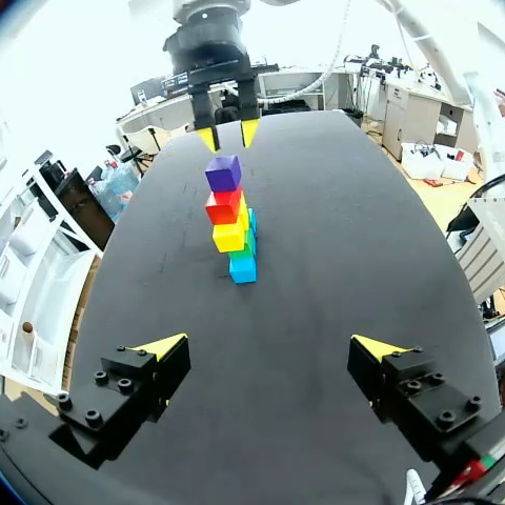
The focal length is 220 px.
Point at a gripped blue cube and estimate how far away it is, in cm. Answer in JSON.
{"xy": [242, 267], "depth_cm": 28.8}
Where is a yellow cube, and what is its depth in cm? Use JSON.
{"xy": [228, 236], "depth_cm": 25.0}
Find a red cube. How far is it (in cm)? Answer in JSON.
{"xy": [221, 204], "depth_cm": 23.6}
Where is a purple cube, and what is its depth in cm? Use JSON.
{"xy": [223, 170], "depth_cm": 22.5}
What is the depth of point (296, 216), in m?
0.375
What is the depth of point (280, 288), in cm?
29.9
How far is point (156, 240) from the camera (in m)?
0.392
